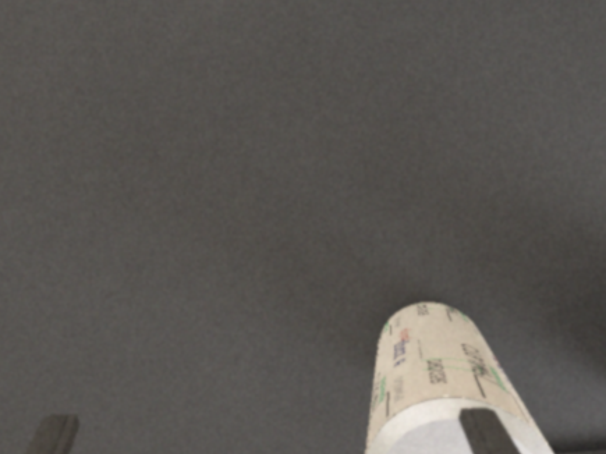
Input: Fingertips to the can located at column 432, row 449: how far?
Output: 1.9 inches.
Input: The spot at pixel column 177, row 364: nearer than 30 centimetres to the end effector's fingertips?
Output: Yes.
